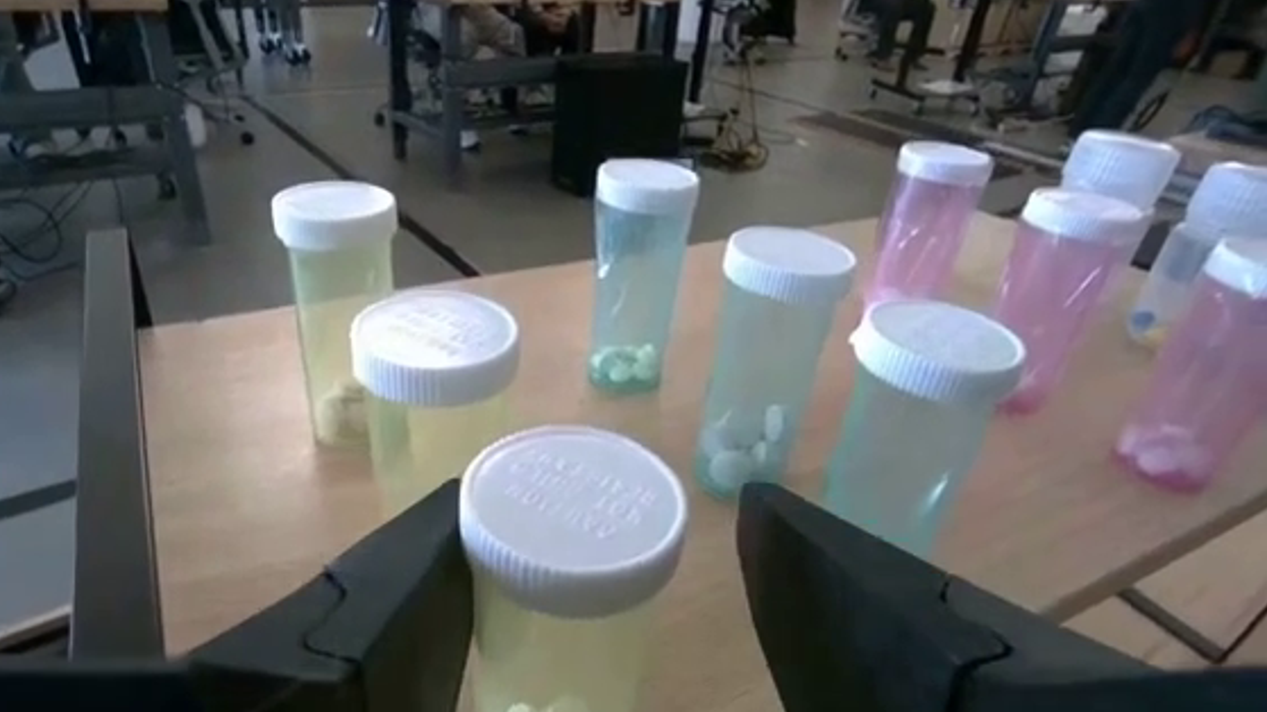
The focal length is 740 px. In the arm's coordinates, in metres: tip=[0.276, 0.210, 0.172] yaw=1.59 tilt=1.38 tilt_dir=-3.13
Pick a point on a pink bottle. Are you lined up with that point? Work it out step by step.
Pink bottle: at (1227, 316)
Where the gripper would land if it went straight down: (623, 517)
Gap right in the picture ~ 0.164 m
Gap up in the picture ~ 0.088 m
Picture right, in the arm's axes = (cos(yaw), sin(yaw)) = (cos(1.59), sin(1.59)) = (-0.019, 1.000)
Picture up, in the arm's axes = (-sin(yaw), cos(yaw)) = (-1.000, -0.019)
Move = gap right * picture right + gap up * picture up = 0.164 * (-0.019, 1.000) + 0.088 * (-1.000, -0.019) = (-0.091, 0.162) m
Goal = tip + move = (0.276, 0.210) + (-0.091, 0.162) = (0.185, 0.372) m
Distance to move = sqrt((-0.091)**2 + 0.162**2) = 0.186 m
Lined up (within 0.02 m)? 0.186 >= 0.02, so no
